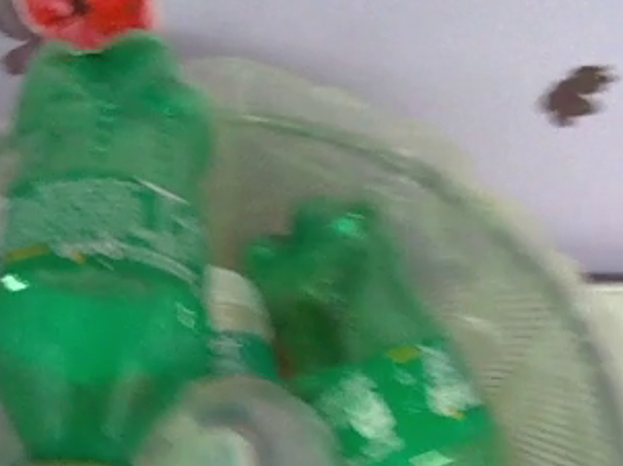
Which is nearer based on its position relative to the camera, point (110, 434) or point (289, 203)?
point (110, 434)

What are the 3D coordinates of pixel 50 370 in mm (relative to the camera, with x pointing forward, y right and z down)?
(195, -62, 33)

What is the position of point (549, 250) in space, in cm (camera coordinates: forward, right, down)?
(27.7, 8.3, 0.6)

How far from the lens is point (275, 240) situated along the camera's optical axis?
0.311m

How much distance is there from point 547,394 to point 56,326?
0.155m

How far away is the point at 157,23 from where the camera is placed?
1.404 feet

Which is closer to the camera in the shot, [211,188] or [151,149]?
[151,149]

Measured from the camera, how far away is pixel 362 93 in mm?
451

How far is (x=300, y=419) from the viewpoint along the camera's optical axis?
22.7 centimetres

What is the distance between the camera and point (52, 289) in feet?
0.665

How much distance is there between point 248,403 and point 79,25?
0.903ft

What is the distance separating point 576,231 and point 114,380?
0.396 metres

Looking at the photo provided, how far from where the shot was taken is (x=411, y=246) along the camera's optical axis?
12.10 inches

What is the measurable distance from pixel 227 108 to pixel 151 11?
14.1 cm

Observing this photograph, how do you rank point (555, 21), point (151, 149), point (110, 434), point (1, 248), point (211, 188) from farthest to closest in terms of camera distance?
point (555, 21) > point (211, 188) > point (151, 149) > point (1, 248) > point (110, 434)

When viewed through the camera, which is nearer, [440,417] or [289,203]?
[440,417]

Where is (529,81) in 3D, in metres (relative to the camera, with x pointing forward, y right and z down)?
(0.441, 0.118, -0.081)

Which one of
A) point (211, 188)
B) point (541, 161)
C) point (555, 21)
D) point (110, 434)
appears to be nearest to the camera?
point (110, 434)

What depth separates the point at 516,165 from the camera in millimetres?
486

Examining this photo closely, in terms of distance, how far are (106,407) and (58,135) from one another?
0.085m

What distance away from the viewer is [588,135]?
1.531 ft

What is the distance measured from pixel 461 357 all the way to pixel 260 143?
0.110 m

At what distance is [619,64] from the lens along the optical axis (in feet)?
1.413
